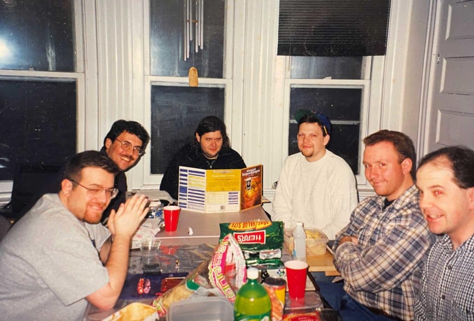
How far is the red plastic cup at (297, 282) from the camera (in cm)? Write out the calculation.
Endpoints: (295, 259), (300, 299)
Physical span ≈ 15.6 cm
Span in the image = sqrt((300 - 295)^2 + (299 - 259)^2) = 40 px
Focal length ≈ 420 px
Depth = focal length * physical span / span in the image = 420 * 15.6 / 40 = 163.8 cm
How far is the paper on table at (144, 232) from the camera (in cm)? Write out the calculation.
Endpoints: (156, 218), (136, 249)
Physical span ≈ 20.9 cm
Span in the image = sqrt((156 - 136)^2 + (249 - 218)^2) = 37 px
Depth = focal length * physical span / span in the image = 420 * 20.9 / 37 = 237.2 cm
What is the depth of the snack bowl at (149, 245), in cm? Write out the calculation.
Endpoints: (140, 245), (160, 245)
Physical span ≈ 10.2 cm
Span in the image = 160 - 140 = 20 px
Depth = focal length * physical span / span in the image = 420 * 10.2 / 20 = 214.2 cm
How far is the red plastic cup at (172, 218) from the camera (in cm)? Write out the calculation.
Endpoints: (171, 205), (171, 232)
Physical span ≈ 16.0 cm
Span in the image = 232 - 205 = 27 px
Depth = focal length * physical span / span in the image = 420 * 16.0 / 27 = 248.9 cm
